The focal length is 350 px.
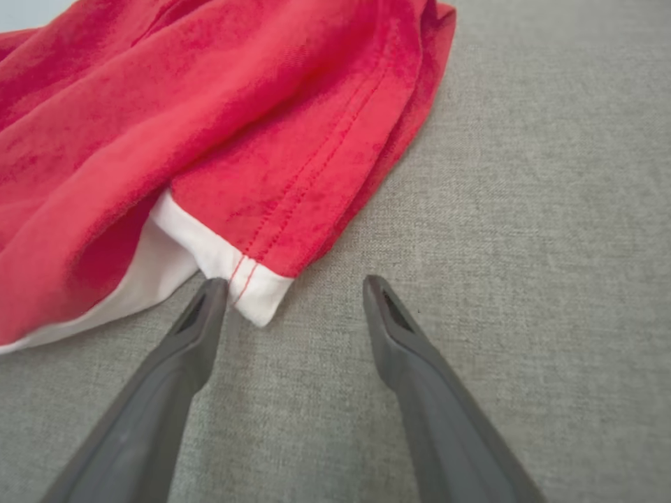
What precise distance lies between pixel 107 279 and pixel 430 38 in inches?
6.54

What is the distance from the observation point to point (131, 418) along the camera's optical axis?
59 millimetres

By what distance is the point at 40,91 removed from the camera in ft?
0.57

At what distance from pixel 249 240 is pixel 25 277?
74mm

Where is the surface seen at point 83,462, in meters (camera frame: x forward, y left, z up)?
(0.050, 0.043, -0.036)

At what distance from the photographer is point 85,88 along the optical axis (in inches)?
5.60

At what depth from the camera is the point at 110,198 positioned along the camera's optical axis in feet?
0.33

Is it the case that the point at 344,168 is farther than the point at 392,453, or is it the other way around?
the point at 344,168

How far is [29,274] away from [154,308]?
0.132 ft

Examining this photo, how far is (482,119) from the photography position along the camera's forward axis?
0.478ft

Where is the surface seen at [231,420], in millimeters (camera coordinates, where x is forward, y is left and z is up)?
(92, 30, -48)

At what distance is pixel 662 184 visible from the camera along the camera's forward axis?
116 millimetres

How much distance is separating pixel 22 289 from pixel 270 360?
0.09m

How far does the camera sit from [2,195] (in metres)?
0.14

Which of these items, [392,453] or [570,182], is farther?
[570,182]

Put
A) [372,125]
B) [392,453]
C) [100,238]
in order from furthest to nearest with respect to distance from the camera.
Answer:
[372,125] → [100,238] → [392,453]

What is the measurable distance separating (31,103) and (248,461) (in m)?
0.21

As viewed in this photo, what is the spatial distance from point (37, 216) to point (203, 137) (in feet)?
0.20

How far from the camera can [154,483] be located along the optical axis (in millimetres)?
55

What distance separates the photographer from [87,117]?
14.1cm

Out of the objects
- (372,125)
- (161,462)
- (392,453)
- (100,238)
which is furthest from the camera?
(372,125)

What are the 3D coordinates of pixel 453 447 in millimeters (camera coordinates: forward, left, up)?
(60, -21, -35)
